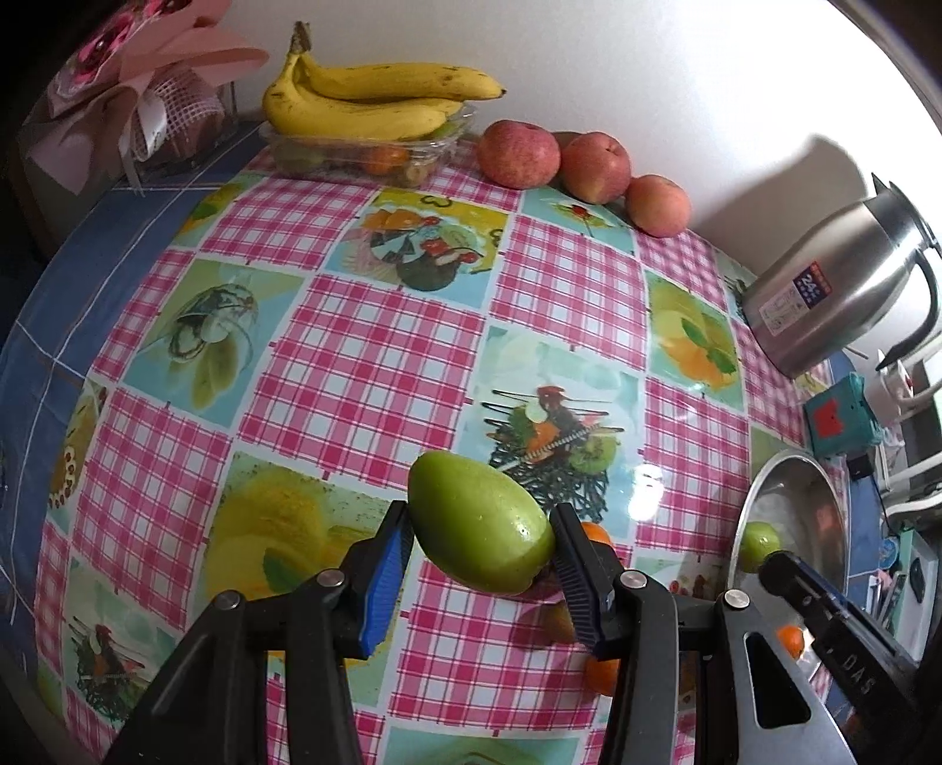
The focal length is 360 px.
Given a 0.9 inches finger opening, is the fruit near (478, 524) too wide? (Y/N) Y
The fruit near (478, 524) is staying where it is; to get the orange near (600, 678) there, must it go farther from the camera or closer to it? Closer
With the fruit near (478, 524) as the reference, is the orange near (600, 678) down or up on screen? Down
